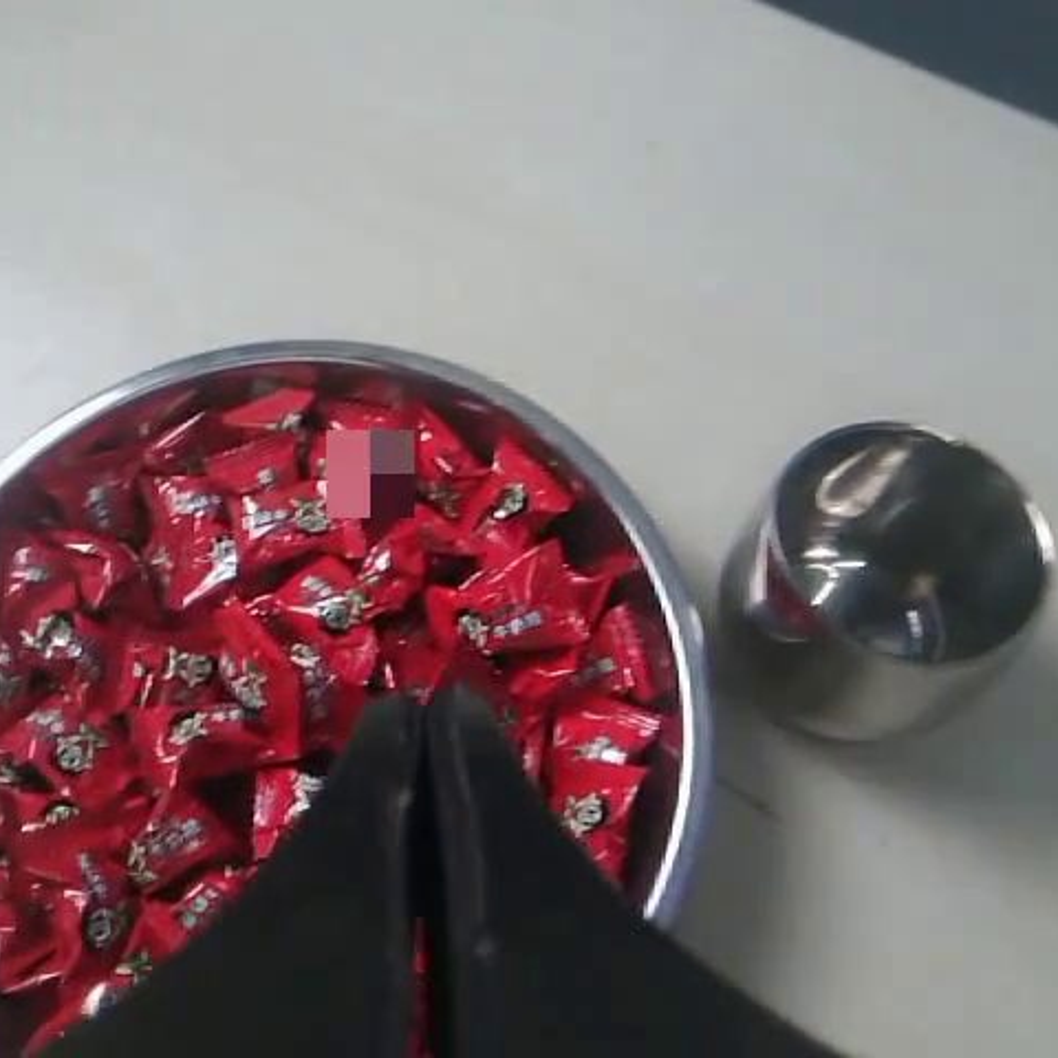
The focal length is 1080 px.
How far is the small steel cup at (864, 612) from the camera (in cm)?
29.4
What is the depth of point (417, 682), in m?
0.306
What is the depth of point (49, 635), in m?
0.324
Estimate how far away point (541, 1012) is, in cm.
6.3
